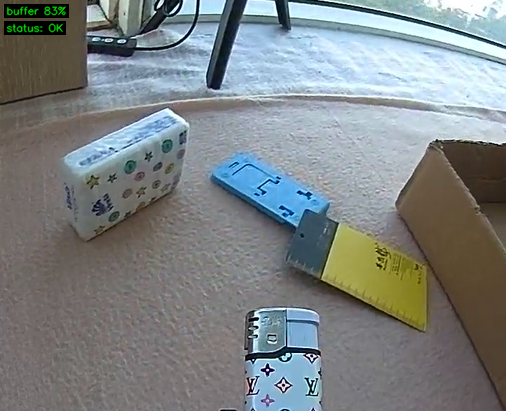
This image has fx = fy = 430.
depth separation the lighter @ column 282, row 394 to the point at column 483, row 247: 12.0 cm
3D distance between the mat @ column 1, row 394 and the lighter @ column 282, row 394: 15.1 cm
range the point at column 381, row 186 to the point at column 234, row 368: 19.2 cm
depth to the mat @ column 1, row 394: 16.9 cm
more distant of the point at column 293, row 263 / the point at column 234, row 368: The point at column 293, row 263
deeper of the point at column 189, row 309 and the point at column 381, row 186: The point at column 381, row 186
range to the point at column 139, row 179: 23.8 cm
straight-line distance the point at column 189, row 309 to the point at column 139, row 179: 7.8 cm
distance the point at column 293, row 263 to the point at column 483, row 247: 11.4 cm
